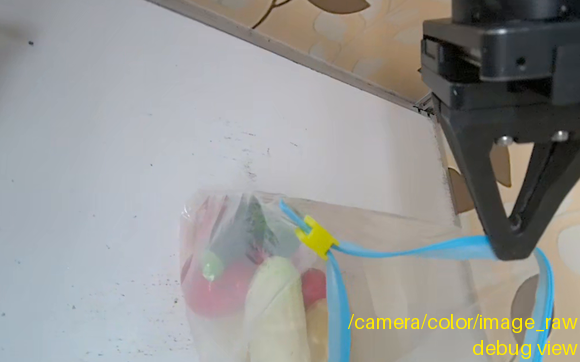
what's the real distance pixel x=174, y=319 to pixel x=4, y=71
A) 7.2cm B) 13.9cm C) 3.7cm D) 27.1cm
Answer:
D)
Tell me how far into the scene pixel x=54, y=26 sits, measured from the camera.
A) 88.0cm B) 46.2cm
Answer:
B)
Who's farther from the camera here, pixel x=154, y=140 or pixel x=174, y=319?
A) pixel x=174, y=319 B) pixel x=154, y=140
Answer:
B)
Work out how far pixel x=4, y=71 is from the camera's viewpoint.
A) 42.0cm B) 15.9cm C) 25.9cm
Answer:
A)
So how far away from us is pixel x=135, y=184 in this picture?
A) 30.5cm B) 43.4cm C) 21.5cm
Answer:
B)
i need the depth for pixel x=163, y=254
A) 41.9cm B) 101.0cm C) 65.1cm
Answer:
A)
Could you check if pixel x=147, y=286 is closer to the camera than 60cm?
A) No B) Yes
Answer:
B)
